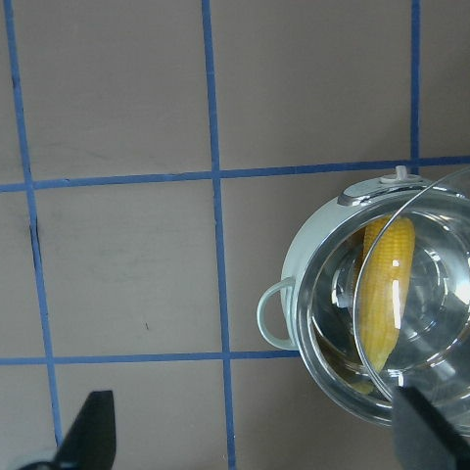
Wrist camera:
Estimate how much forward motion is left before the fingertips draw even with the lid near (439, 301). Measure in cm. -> I'd say 36.2 cm.
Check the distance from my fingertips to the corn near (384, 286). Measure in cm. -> The gap is 35.6 cm.
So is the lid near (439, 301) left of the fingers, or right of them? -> Right.
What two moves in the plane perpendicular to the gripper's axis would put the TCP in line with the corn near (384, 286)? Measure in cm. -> It's 16.6 cm right and 2.8 cm down.
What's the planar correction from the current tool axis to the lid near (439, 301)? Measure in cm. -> Move the gripper 24.9 cm right and 5.6 cm down.
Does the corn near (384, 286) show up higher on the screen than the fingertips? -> Yes.
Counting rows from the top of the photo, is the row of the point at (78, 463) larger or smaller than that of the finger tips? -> The row number is larger for the point at (78, 463).
